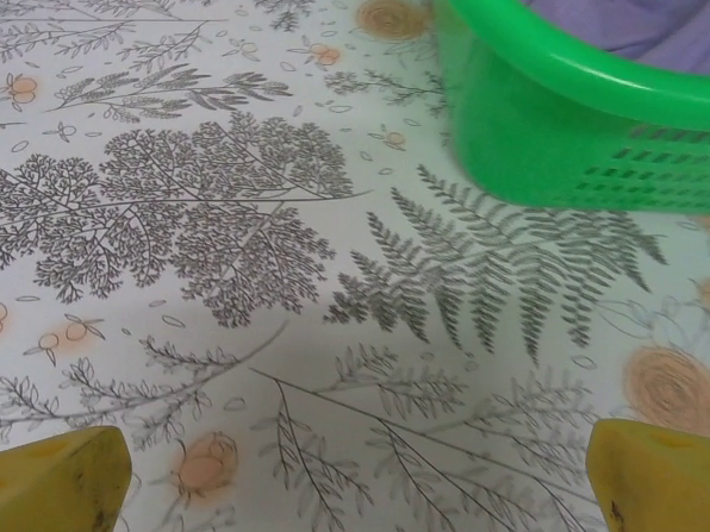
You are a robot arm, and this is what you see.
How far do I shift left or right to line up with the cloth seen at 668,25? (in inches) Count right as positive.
5.9
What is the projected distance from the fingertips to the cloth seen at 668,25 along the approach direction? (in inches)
6.9
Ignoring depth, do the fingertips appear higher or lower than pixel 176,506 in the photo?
higher
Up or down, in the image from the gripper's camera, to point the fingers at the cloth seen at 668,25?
up
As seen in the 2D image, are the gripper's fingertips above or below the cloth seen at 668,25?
below
